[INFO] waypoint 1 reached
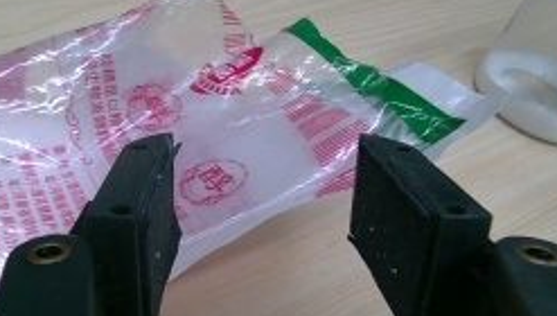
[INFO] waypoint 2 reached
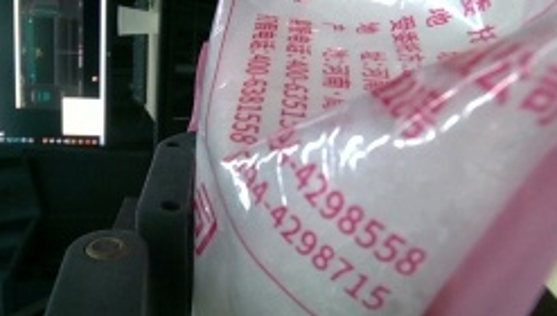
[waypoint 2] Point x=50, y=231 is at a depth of 1957 millimeters.
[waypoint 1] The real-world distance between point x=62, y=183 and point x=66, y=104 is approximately 26 millimeters.
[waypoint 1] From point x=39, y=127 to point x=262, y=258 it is 97 millimeters.
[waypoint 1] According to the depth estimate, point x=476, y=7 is 409 millimeters from the camera.
